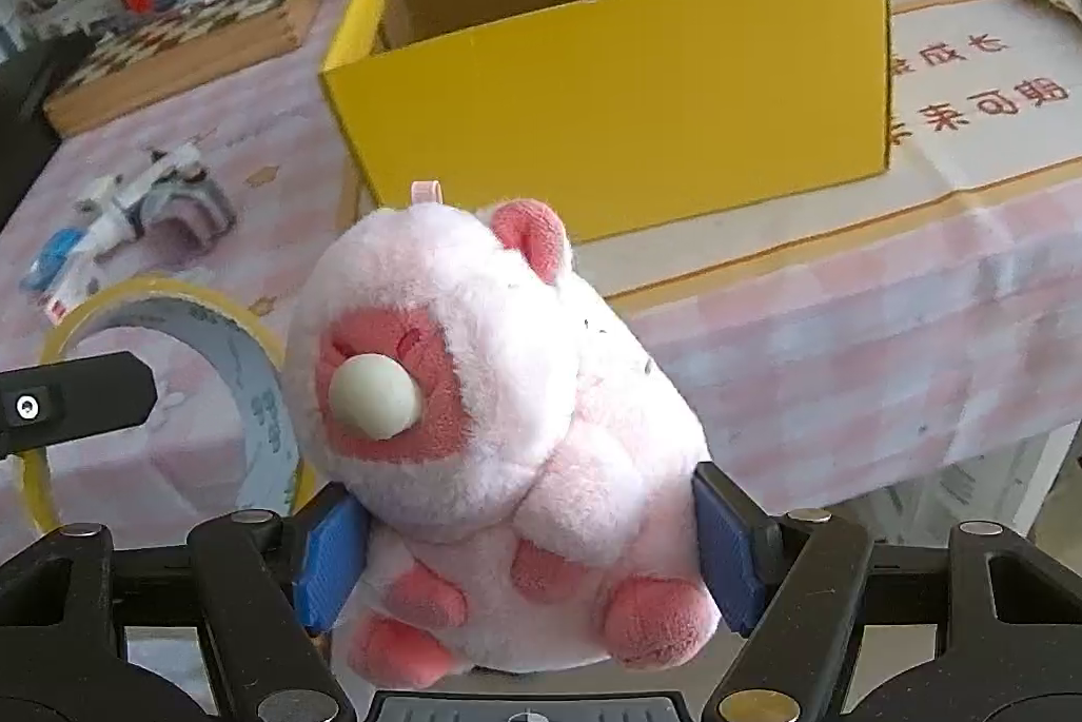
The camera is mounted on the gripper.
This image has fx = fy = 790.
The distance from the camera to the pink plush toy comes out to 11 cm.
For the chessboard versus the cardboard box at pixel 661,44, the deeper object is the chessboard.
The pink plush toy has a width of 6 cm.
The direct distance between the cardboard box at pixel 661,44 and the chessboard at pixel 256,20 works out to 48 cm.
